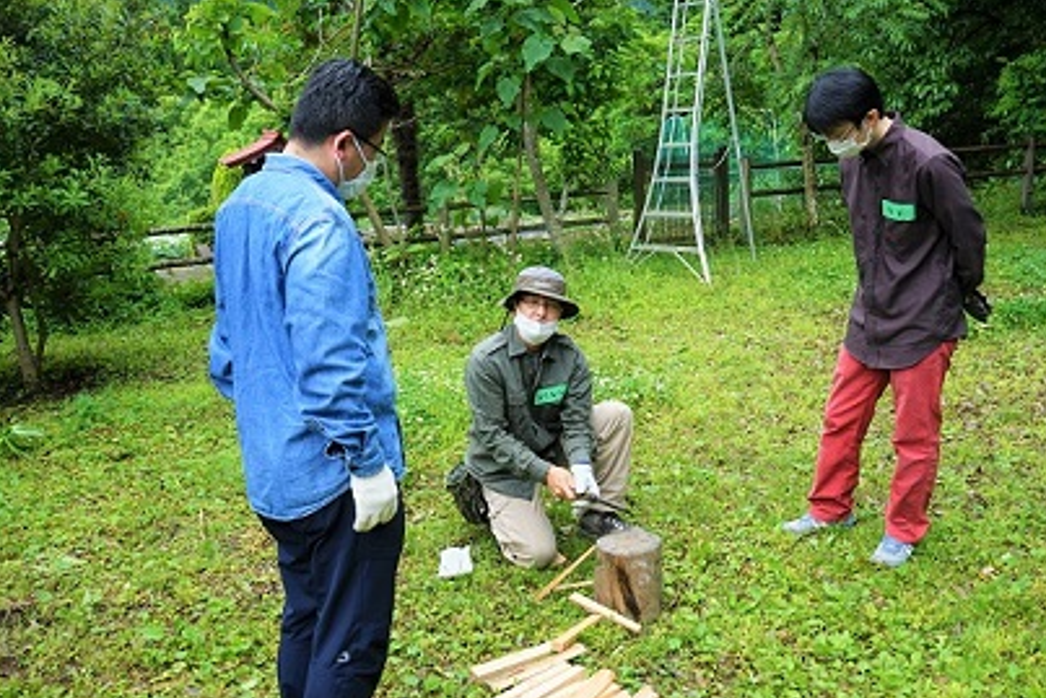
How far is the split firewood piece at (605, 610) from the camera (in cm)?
360.2
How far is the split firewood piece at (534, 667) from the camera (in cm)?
330.7
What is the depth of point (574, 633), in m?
3.490
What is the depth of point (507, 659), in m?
3.314
